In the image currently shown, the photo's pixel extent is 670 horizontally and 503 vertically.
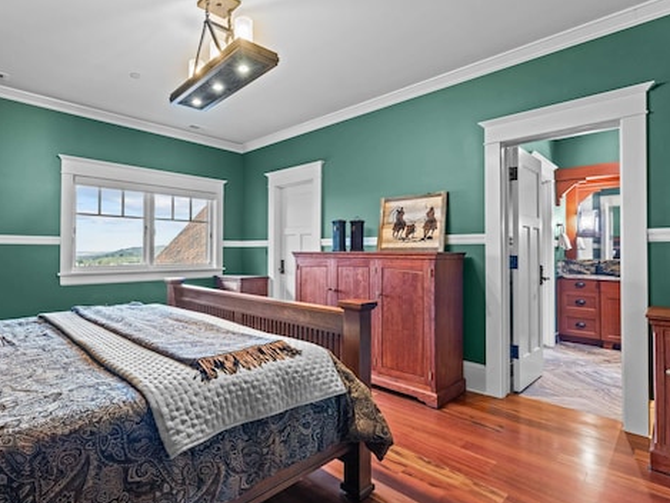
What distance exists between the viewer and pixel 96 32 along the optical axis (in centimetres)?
249

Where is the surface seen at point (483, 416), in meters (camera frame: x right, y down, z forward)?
(1.00, 1.14, 2.83)

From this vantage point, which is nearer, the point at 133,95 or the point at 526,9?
the point at 526,9

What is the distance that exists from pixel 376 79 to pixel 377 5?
1027 mm

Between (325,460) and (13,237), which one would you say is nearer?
(325,460)

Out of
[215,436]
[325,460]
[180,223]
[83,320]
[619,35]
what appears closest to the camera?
[215,436]

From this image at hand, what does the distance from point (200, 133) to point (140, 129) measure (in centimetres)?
72

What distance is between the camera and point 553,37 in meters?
2.94

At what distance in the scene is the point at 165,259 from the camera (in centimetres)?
448

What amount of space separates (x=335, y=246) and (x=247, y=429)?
2.47m

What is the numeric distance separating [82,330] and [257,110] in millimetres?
2893

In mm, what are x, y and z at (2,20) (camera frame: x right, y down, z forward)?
(-2130, -1477, 2286)

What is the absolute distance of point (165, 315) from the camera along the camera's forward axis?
2.32 metres

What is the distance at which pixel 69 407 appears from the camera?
1.03 metres

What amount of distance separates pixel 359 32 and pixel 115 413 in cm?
269

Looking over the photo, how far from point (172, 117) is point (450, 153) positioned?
2870 mm

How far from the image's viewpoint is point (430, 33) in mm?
2809

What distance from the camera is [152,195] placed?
171 inches

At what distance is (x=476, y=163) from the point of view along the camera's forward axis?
10.9ft

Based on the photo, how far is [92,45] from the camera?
8.68ft

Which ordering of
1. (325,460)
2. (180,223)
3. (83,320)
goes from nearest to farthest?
(325,460), (83,320), (180,223)

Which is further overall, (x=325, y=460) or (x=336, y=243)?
(x=336, y=243)

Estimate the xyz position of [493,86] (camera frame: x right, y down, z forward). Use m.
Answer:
(1.21, -1.29, 3.26)
